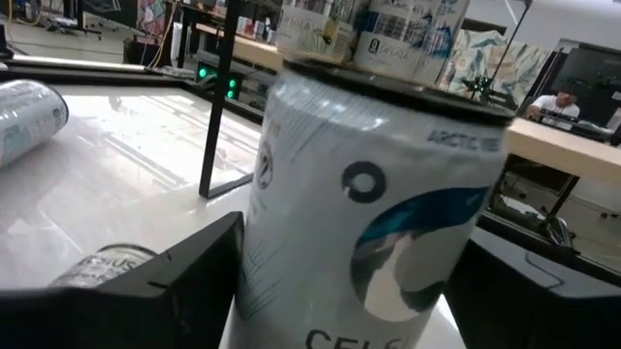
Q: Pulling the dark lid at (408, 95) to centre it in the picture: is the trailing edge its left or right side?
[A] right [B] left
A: [A]
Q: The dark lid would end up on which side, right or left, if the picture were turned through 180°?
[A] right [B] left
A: [B]
